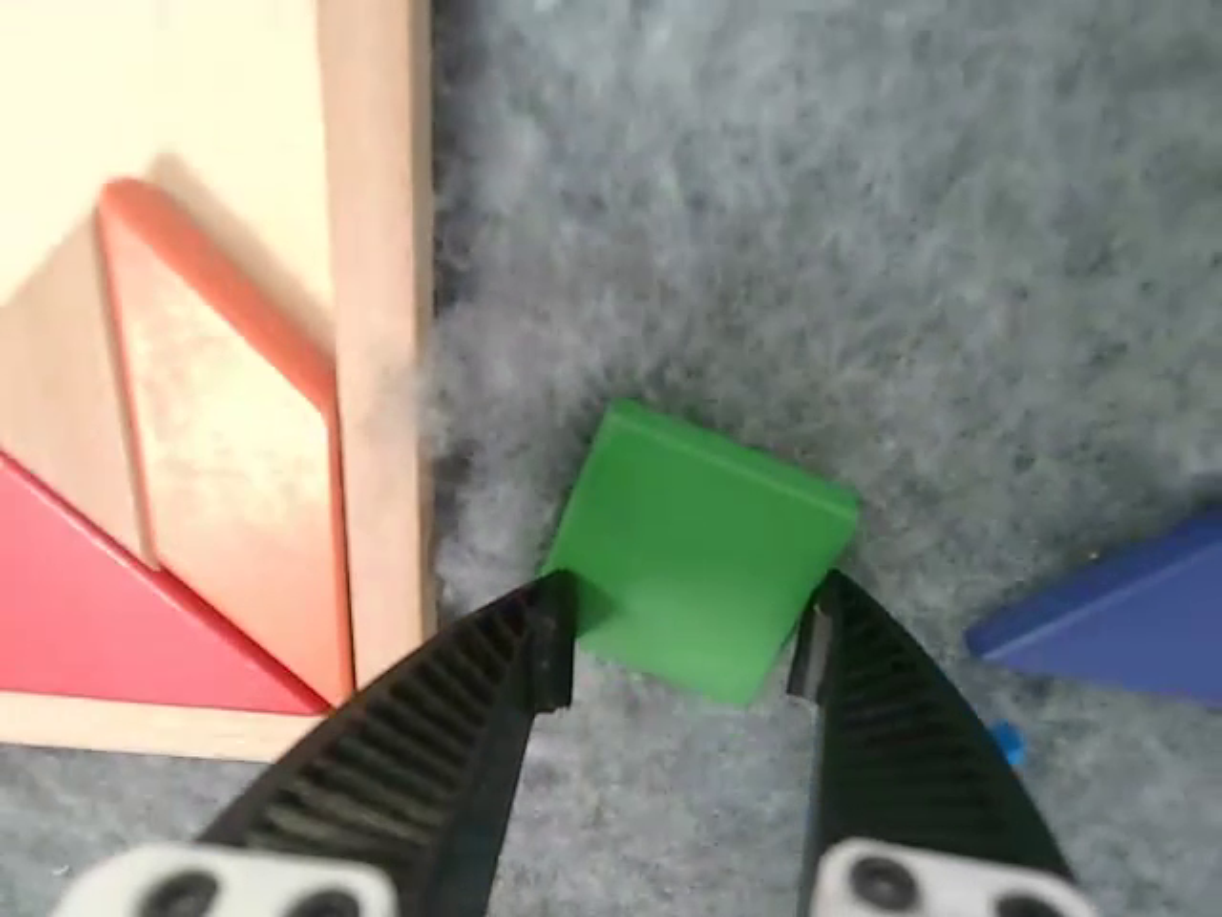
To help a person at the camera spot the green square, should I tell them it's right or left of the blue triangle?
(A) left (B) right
(A) left

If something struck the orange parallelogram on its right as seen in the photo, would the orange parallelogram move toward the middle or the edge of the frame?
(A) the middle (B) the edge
(B) the edge

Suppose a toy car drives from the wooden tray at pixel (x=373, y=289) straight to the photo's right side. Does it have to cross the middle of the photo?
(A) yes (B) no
(A) yes

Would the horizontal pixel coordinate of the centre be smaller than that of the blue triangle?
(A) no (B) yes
(B) yes

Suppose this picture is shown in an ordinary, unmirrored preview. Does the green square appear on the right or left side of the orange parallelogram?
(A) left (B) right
(B) right

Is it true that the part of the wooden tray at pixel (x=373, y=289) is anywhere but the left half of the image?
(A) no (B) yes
(A) no

